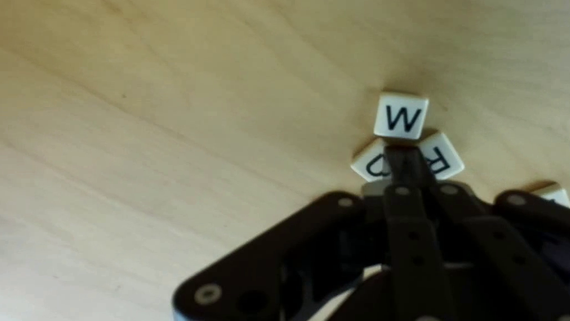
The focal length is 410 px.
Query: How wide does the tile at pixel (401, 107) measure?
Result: 1.9 centimetres.
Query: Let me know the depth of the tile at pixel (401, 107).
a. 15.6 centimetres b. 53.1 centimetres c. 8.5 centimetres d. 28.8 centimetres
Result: a.
